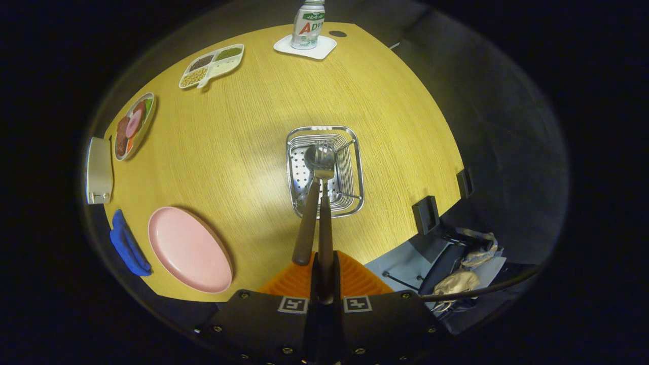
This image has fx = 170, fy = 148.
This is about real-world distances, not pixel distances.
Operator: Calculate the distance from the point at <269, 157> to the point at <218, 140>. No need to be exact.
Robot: 10 cm
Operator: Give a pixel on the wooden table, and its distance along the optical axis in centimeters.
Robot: <253, 126>, 24 cm
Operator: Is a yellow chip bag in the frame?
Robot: no
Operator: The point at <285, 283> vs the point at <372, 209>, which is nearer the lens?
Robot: the point at <285, 283>
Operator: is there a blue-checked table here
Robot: no
